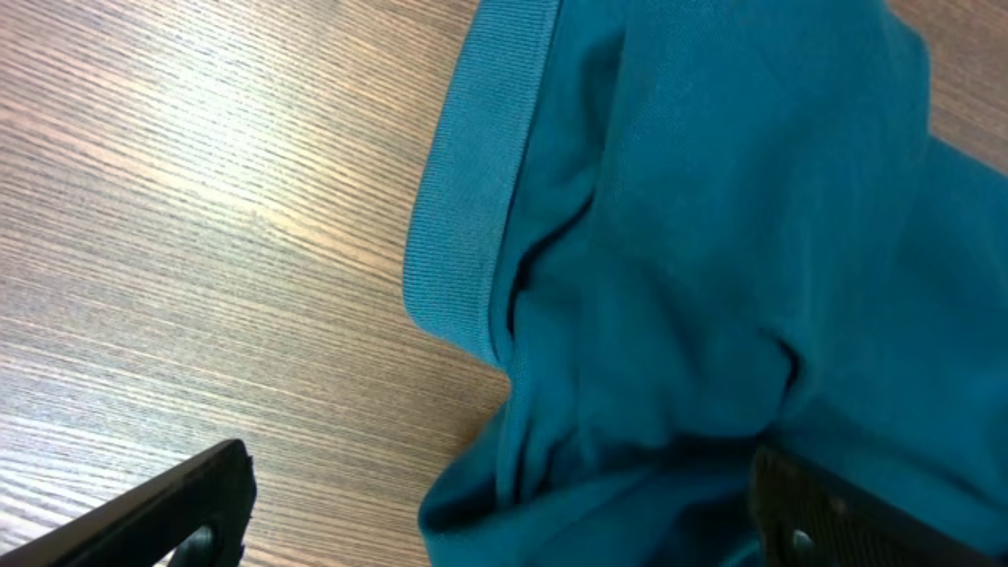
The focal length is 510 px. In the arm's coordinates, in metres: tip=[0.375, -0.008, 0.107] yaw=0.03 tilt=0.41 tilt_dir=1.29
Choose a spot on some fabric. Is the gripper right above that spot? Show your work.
Fabric: pixel (709, 244)
Where the gripper would land: (469, 359)
Gap right in the image ~ 0.080 m
Gap up in the image ~ 0.043 m
Image right, in the arm's axes = (cos(yaw), sin(yaw)) = (cos(0.03), sin(0.03)) = (1.000, 0.030)
Image up, in the arm's axes = (-sin(yaw), cos(yaw)) = (-0.030, 1.000)
Move = gap right * image right + gap up * image up = 0.080 * (1.000, 0.030) + 0.043 * (-0.030, 1.000) = (0.079, 0.045) m
Target = tip + move = (0.375, -0.008) + (0.079, 0.045) = (0.454, 0.037) m
Distance to move = sqrt(0.079**2 + 0.045**2) = 0.091 m
Lined up (within 0.02 m)? 0.091 >= 0.02, so no
